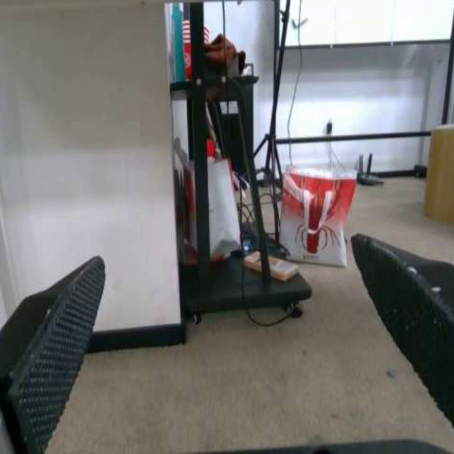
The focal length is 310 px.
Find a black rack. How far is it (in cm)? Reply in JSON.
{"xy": [212, 287], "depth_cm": 101.1}
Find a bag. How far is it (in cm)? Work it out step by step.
Pixel: (317, 196)
Edge pixels: (281, 214), (346, 219)
Apparent size = √((346 − 281)² + (219 − 214)²) = 65 px
Physical size ≈ 26.1 cm
Distance from the camera = focal length × physical size / apparent size = 310 × 26.1 / 65 = 124.5 cm
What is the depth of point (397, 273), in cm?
9.5
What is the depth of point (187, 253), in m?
1.17
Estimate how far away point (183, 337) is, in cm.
90.3
